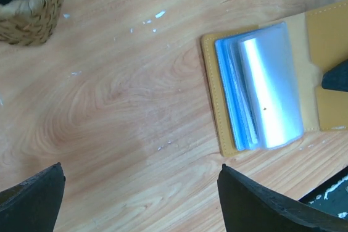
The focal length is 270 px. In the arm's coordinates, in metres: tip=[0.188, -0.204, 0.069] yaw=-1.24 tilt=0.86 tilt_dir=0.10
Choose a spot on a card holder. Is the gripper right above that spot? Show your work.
Card holder: pixel (346, 110)
Spot straight below the gripper: (121, 157)
Gap right in the image ≈ 0.181 m
Gap up in the image ≈ 0.040 m
Image right, in the arm's axes = (cos(yaw), sin(yaw)) = (cos(-1.24), sin(-1.24)) = (0.325, -0.946)
Image up, in the arm's axes = (-sin(yaw), cos(yaw)) = (0.946, 0.325)
Move = gap right × image right + gap up × image up = 0.181 × (0.325, -0.946) + 0.040 × (0.946, 0.325) = (0.097, -0.158) m
Target = tip + move = (0.188, -0.204) + (0.097, -0.158) = (0.285, -0.362) m
Distance to move = √(0.097² + (-0.158)²) = 0.185 m
Lined up (within 0.02 m)? 0.185 ≥ 0.02, so no
